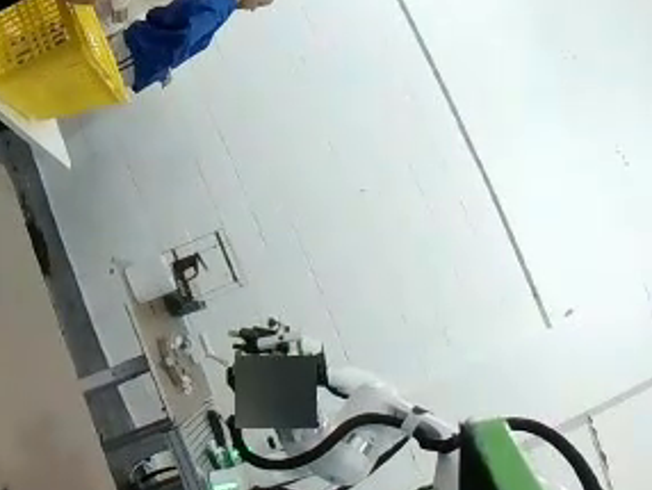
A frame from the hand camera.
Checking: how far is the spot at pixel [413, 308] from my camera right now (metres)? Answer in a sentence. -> It's about 4.30 m away.
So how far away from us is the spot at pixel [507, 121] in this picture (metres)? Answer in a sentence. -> It's about 4.35 m away.
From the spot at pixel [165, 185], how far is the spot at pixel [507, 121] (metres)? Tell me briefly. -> 1.87 m
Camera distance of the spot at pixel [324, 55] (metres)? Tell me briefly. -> Roughly 4.39 m from the viewpoint.
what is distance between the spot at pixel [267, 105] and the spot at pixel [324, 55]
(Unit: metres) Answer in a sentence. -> My estimate is 0.42 m.
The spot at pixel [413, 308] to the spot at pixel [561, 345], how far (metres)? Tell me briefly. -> ~0.82 m
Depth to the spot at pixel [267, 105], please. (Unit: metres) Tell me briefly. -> Somewhere near 4.38 m.
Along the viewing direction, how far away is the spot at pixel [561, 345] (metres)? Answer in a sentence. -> It's roughly 4.24 m from the lens.
